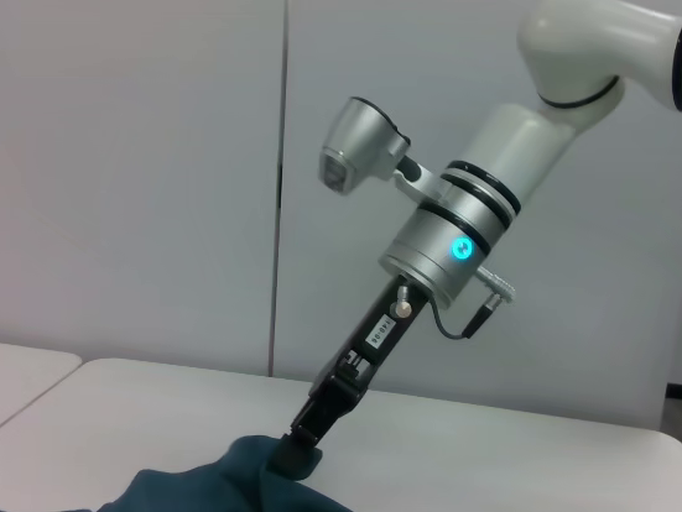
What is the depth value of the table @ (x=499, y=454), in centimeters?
I'd estimate 65.6 centimeters.

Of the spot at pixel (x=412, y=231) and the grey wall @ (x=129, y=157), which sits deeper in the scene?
The grey wall @ (x=129, y=157) is the farther one.

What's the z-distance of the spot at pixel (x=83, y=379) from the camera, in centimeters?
Its depth is about 73.7 centimeters.

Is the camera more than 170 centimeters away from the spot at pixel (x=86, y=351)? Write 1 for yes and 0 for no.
0

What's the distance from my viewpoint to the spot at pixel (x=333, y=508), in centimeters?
That's 50.7 centimeters.

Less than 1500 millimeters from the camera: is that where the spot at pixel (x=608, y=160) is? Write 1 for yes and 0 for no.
1

